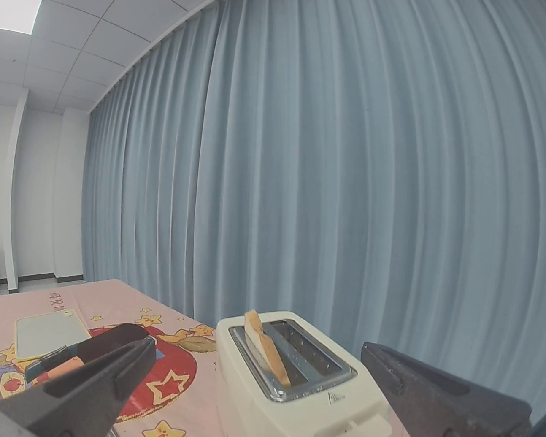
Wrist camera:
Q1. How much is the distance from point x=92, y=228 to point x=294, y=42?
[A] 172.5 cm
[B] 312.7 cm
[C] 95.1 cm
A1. [B] 312.7 cm

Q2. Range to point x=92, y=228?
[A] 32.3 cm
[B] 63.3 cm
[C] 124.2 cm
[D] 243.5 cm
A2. [D] 243.5 cm

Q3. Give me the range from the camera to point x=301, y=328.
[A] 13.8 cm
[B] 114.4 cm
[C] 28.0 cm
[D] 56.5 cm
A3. [C] 28.0 cm

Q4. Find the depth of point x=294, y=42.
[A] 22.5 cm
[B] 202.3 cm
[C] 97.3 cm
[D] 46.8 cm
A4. [C] 97.3 cm

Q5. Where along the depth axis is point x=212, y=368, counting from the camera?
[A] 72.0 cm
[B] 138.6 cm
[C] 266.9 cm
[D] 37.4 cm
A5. [D] 37.4 cm

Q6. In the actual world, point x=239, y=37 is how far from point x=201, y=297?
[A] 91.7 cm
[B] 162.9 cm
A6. [B] 162.9 cm

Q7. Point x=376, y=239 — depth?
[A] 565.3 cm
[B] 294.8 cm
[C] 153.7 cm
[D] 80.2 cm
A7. [D] 80.2 cm

